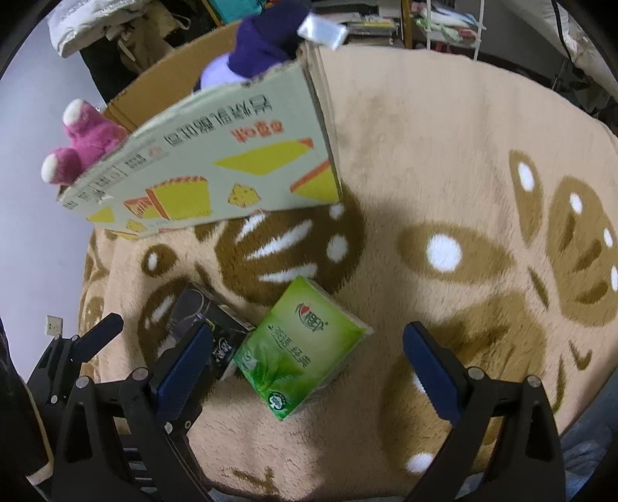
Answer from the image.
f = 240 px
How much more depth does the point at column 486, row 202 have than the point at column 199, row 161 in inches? Approximately 1.2 in.
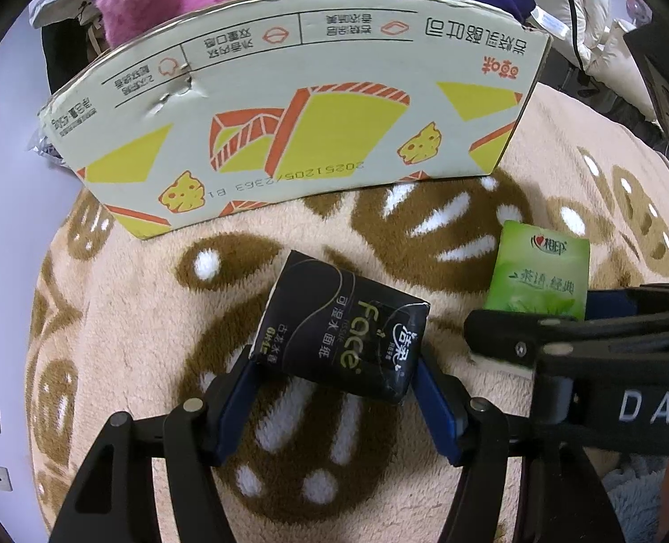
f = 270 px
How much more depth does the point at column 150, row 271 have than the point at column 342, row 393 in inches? Approximately 1.0 in.
